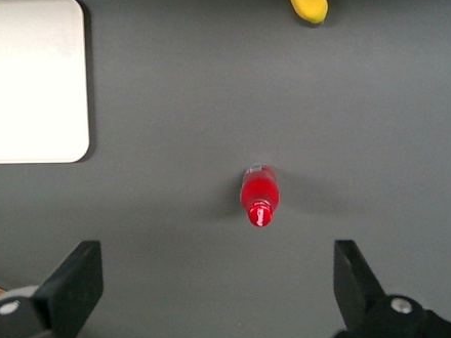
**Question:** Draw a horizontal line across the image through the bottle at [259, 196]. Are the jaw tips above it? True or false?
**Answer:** False

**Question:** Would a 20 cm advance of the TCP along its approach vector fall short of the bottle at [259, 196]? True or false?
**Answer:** True

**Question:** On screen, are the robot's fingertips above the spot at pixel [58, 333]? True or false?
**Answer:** True

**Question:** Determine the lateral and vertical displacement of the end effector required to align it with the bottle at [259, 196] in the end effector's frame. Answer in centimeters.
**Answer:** 3.4 right / 9.2 down

